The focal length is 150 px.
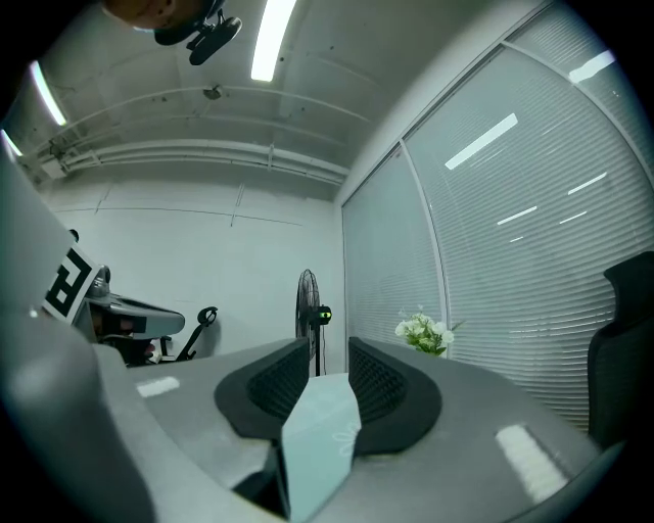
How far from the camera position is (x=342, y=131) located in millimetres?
1967

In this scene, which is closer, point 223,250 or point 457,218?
point 457,218

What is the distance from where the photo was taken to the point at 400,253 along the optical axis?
1.049m

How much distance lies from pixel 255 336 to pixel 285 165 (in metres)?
2.023

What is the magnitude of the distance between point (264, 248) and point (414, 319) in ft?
5.614

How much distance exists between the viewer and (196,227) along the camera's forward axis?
1.529 m

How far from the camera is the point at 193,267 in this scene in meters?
1.424

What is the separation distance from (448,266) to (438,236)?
181 millimetres

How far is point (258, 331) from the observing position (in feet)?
4.931

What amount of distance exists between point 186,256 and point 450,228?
2.408 metres

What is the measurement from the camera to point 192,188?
1.601 m

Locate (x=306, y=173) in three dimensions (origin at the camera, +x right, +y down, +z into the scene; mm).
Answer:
(-284, -1140, 1829)

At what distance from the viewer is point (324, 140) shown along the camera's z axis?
1.890 metres

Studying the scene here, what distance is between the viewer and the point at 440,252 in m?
0.757

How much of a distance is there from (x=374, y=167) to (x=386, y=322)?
55.67 inches

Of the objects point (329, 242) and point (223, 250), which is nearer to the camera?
point (223, 250)

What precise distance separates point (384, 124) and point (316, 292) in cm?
174.1

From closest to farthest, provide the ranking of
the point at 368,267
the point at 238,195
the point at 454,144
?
the point at 454,144, the point at 368,267, the point at 238,195

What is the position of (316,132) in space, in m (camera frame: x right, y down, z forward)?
(-0.173, -1.903, 1.886)

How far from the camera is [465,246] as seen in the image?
0.626 metres

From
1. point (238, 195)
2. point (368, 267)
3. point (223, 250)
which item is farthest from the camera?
point (238, 195)

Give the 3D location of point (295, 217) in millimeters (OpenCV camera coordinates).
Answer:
(-436, -600, 2027)

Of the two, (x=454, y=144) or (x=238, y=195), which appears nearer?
(x=454, y=144)
